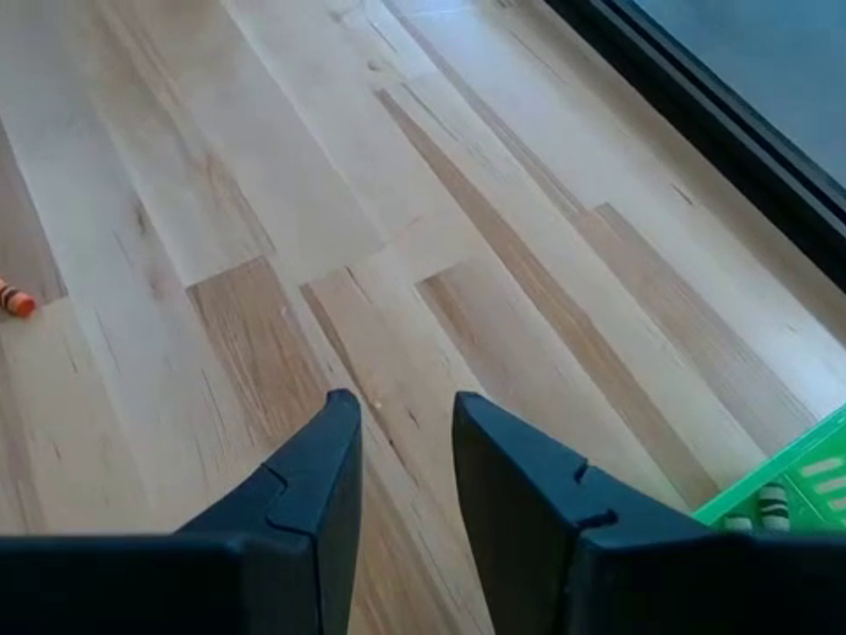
Up or down in my own frame, to aim at the green basket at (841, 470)? Down
how far left-right is the green basket relative to the hand
Spell it out. Seventeen centimetres to the right
distance from camera to the green basket? Spell it out. Twenty-one centimetres
